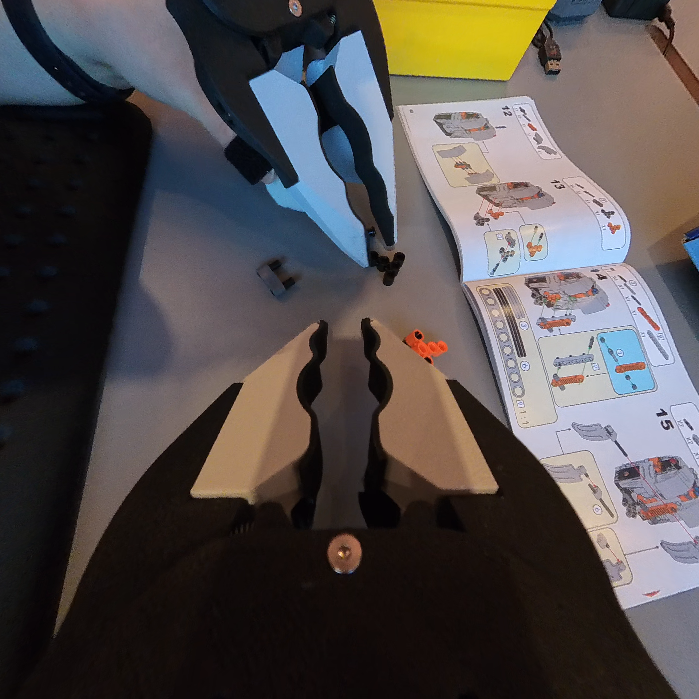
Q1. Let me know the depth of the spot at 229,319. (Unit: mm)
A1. 181

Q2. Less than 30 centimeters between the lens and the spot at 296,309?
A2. yes

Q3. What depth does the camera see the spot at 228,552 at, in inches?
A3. 2.0

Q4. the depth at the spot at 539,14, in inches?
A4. 9.1

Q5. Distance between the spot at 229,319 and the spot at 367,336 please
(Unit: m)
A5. 0.098

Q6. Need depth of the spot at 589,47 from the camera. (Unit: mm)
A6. 307

